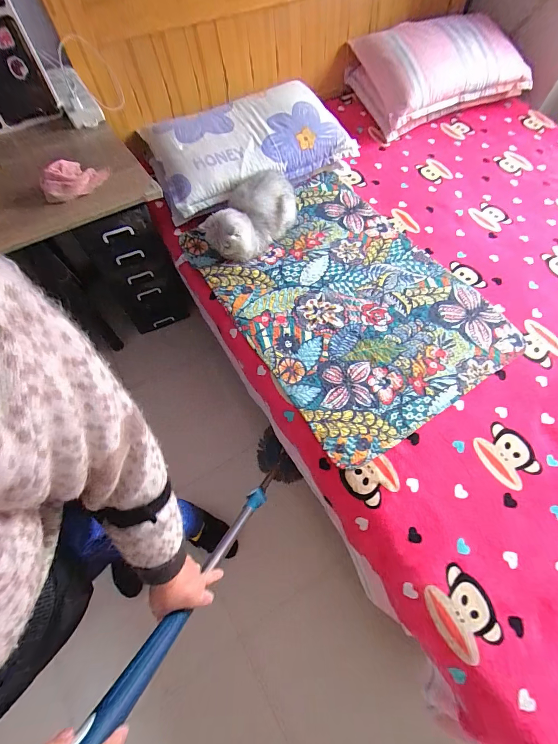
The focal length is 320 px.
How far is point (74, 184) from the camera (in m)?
0.742
